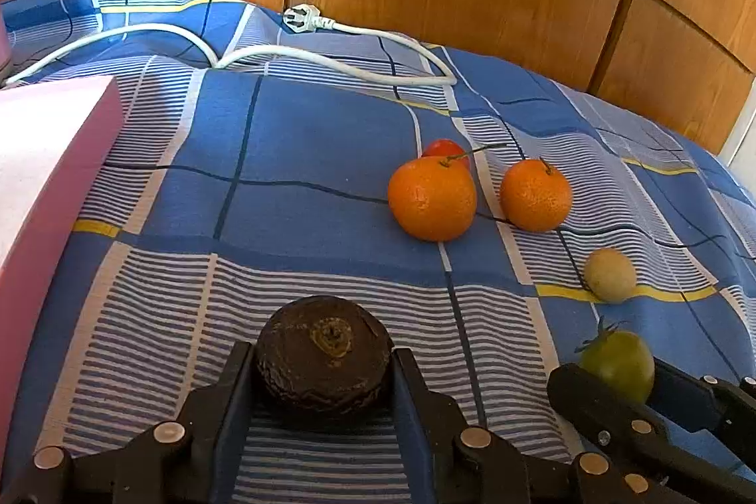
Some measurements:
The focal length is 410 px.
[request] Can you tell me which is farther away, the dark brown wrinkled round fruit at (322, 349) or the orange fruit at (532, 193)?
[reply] That's the orange fruit.
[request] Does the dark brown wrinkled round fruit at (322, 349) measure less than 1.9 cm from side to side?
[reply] no
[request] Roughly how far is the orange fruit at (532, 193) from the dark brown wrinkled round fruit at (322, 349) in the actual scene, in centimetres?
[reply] About 13.4 cm, straight-line.
